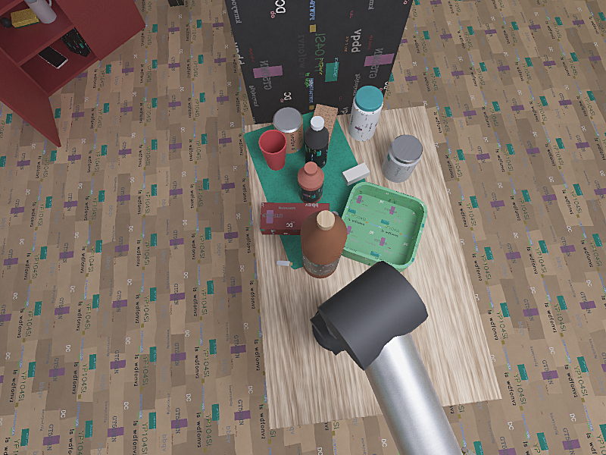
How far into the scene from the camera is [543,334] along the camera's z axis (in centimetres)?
146.0

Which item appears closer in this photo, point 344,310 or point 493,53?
point 344,310

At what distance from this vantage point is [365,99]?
34.65 inches

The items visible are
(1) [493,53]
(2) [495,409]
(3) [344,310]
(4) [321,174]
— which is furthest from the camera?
(1) [493,53]

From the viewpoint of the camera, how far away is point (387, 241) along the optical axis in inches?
36.12

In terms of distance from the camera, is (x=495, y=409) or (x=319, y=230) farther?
(x=495, y=409)

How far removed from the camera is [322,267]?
76.9 cm

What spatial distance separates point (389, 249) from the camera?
2.990 feet

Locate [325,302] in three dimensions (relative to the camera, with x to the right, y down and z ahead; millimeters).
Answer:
(25, 84, 410)

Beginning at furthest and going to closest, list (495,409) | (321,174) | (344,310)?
(495,409), (321,174), (344,310)

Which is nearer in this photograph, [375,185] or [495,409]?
[375,185]

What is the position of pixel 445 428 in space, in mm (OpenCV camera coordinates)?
(147, 208, 382)

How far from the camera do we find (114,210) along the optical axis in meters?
1.646

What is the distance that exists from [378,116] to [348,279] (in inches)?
16.21

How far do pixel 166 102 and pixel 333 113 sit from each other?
45.59 inches

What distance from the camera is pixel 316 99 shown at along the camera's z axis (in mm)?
1443

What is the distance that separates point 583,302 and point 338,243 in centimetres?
138.9

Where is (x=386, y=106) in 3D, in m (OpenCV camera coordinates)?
(0.409, -0.590, 1.797)

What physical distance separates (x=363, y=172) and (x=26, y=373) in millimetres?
1508

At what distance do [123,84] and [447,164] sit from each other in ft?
5.363

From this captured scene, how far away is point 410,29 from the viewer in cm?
194.2

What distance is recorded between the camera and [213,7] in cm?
200.8

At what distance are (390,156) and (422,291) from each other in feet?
1.092
